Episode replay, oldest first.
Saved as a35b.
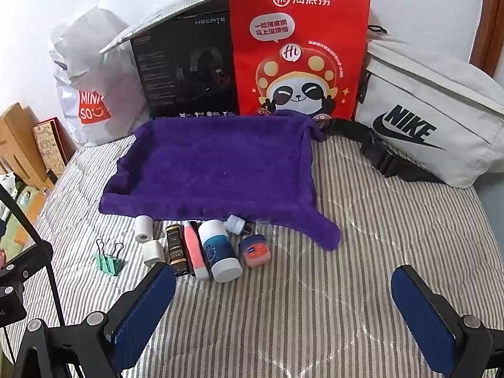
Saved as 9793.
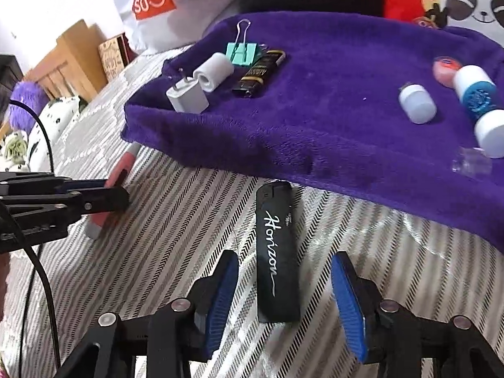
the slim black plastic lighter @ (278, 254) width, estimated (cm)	2.3
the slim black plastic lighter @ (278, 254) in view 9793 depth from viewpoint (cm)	12.6
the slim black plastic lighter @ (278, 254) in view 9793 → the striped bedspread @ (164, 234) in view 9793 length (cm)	8.4
